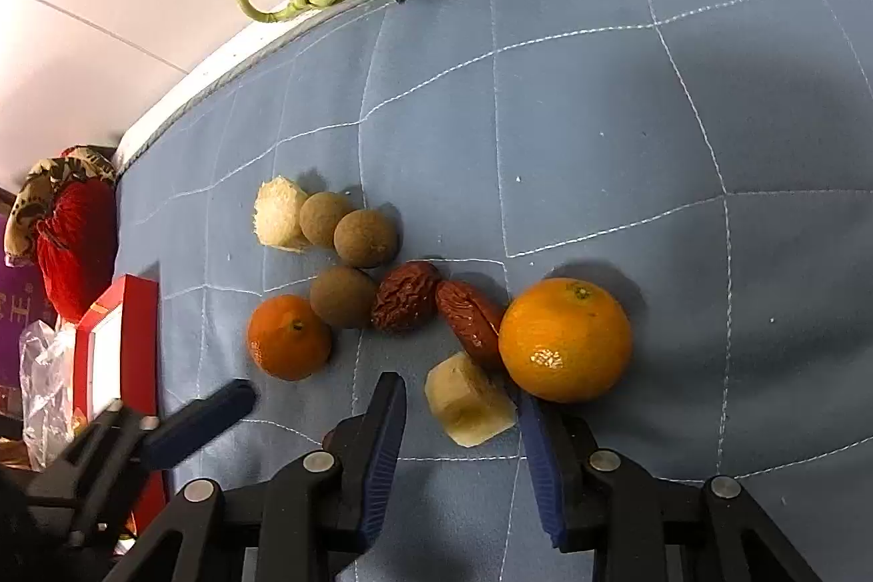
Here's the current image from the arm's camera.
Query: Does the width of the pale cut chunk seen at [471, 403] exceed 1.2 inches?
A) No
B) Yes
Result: A
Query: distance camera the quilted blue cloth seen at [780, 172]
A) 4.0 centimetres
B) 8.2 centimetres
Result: B
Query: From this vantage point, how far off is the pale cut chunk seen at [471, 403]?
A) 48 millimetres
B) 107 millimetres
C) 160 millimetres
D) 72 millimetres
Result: B
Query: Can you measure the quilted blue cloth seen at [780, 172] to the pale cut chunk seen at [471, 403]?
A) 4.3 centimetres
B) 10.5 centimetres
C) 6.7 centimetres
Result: B
